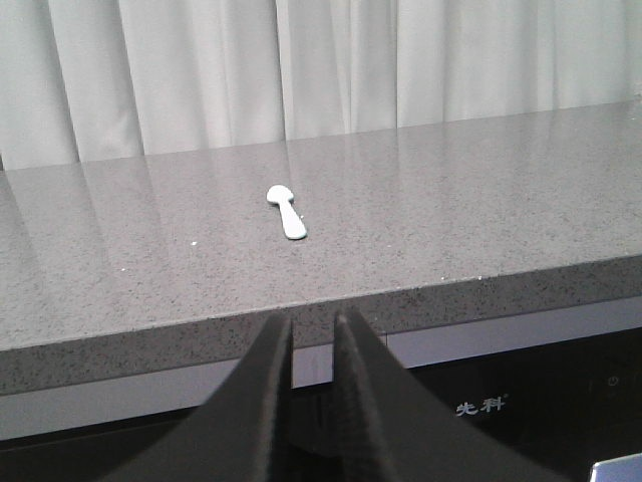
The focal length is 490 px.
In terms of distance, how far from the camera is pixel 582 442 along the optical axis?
51.1cm

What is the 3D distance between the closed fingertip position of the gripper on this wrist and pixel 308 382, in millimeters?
331

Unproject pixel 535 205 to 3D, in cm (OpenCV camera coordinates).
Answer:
(24.6, -1.6, 54.6)

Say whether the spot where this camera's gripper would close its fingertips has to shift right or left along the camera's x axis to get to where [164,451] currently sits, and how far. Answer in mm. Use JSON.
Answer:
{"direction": "left", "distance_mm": 19}

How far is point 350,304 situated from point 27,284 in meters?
0.306

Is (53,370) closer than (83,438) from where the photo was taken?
Yes

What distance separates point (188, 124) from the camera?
3.187 ft

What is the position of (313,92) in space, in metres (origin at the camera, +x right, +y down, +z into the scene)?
(0.009, -0.250, 0.981)

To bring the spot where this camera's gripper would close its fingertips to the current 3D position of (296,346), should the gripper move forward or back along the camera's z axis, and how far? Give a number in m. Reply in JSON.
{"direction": "forward", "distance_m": 0.289}

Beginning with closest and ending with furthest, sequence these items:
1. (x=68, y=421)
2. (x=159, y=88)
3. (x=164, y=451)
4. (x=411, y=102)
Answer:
(x=164, y=451)
(x=68, y=421)
(x=159, y=88)
(x=411, y=102)

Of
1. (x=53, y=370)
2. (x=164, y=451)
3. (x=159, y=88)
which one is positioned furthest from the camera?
(x=159, y=88)

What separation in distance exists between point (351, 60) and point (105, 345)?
748 mm

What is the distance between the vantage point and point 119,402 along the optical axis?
40.8cm

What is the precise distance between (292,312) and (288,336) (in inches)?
11.47

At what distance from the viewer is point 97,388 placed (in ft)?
1.312

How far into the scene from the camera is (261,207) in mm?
620

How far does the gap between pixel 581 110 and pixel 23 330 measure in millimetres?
1037

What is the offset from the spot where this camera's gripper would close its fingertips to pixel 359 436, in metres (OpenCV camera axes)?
(0.008, 0.007, -0.034)

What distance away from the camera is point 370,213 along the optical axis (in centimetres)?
56.8

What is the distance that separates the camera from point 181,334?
0.388m

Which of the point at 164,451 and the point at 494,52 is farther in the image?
the point at 494,52

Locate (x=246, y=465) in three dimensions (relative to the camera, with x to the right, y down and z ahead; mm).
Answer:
(-8, 30, 61)

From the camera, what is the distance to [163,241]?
54.1cm

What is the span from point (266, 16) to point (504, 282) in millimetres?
711

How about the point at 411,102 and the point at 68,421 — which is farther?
the point at 411,102

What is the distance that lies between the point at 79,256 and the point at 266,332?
47.7 centimetres

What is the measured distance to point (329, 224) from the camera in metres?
0.548
